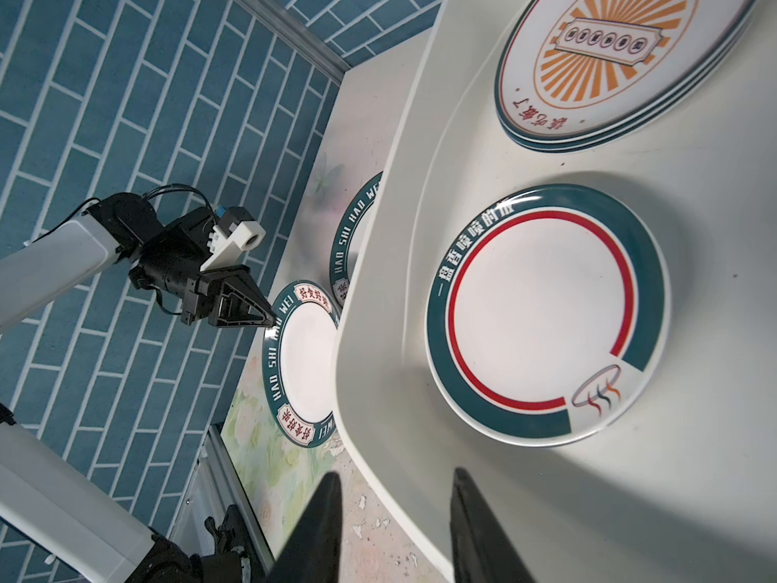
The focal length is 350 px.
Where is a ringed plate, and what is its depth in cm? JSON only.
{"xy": [544, 308], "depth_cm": 25.3}
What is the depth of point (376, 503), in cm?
34.1
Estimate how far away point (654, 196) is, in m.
0.23
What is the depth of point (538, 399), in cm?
23.7
